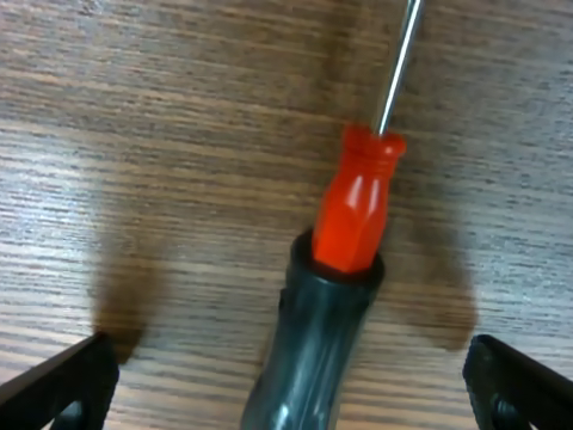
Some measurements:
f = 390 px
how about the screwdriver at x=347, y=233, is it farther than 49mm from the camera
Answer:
Yes.
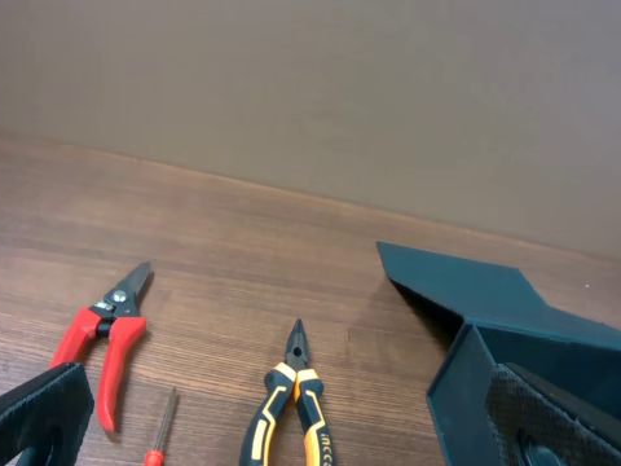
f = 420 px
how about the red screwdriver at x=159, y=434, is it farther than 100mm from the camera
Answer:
Yes.
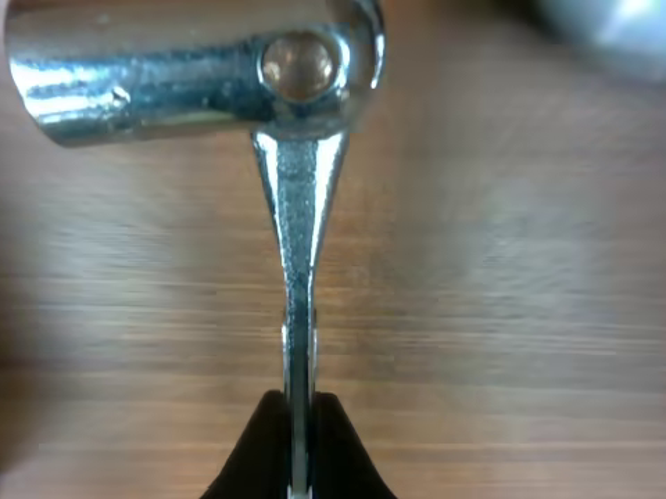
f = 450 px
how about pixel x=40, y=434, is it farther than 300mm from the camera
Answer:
No.
